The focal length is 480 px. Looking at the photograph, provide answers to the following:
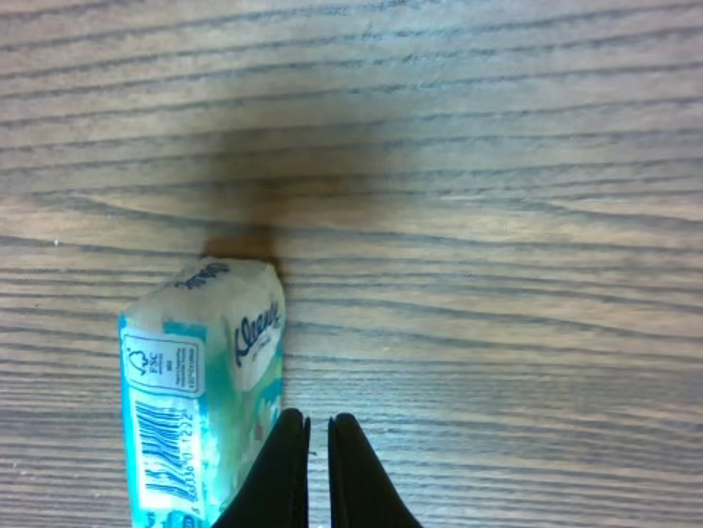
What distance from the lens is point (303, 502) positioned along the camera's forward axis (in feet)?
0.258

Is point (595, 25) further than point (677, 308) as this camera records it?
No

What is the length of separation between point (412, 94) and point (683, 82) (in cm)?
7.5

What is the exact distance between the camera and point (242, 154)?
136 mm

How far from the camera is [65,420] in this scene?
0.156m

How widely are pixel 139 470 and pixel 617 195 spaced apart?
0.146m

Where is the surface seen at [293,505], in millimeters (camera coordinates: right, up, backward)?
(-8, -32, -63)

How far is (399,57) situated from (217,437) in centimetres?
10.7

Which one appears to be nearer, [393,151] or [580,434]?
[393,151]

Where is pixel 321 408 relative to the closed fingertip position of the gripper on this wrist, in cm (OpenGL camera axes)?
(-0.6, -1.3, -6.2)

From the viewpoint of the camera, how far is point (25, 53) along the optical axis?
0.128 meters

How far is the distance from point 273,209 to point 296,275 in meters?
0.021

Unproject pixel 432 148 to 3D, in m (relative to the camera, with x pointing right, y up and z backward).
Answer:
(0.023, 0.033, -0.137)

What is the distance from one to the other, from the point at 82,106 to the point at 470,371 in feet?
0.467

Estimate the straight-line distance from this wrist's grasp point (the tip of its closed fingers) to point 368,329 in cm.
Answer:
5.8

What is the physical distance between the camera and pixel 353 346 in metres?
0.152

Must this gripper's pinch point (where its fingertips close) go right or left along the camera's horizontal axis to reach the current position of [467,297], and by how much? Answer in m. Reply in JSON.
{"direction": "right", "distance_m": 0.040}

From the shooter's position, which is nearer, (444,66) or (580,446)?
(444,66)

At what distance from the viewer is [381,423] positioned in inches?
6.24

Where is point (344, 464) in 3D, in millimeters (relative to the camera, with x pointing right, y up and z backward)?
(-1, -30, -70)

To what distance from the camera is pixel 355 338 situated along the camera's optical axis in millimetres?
151

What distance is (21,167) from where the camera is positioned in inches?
5.35

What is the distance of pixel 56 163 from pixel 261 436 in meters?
0.099

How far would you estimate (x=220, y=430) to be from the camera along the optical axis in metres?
0.101

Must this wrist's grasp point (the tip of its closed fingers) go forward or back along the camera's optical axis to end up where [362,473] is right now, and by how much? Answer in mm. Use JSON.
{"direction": "back", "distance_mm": 27}
